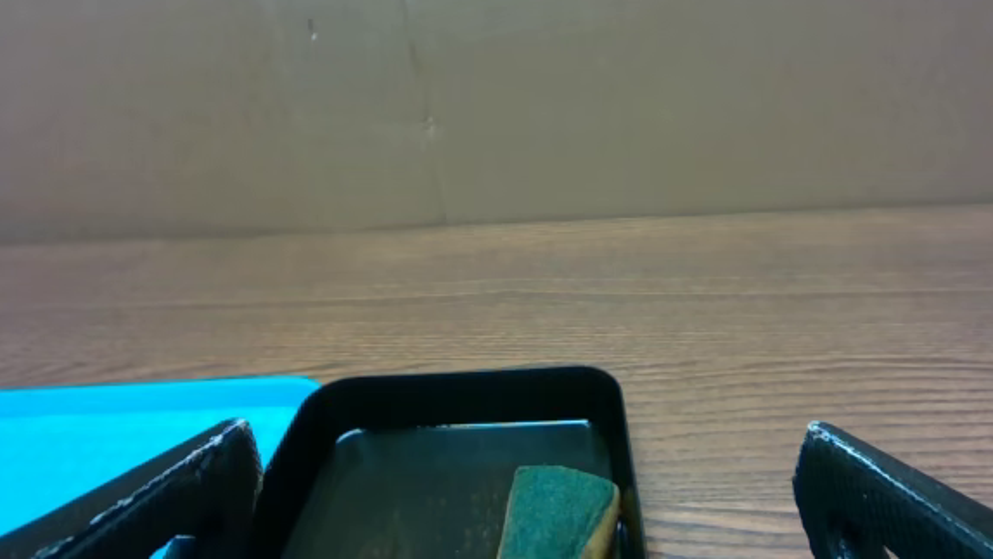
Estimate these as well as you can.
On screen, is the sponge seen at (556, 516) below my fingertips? Yes.
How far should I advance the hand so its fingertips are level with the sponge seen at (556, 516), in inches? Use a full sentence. Moving straight along its axis, the tool tip reaches the level of the sponge seen at (556, 516) after 4 in.
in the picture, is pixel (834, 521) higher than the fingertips No.
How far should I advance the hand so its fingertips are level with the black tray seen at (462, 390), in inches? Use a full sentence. Moving straight along its axis, the tool tip reaches the level of the black tray seen at (462, 390) after 8 in.
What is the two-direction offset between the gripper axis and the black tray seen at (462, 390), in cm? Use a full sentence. The sideways and vertical offset from the gripper's axis to the black tray seen at (462, 390) is 4 cm to the left and 15 cm down.
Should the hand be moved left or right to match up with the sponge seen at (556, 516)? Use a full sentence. With the gripper as reference, the sponge seen at (556, 516) sits to the right.
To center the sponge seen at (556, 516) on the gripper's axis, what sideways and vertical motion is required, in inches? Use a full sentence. The in-plane displacement from the gripper axis to the sponge seen at (556, 516) amounts to 1 in to the right and 6 in down.
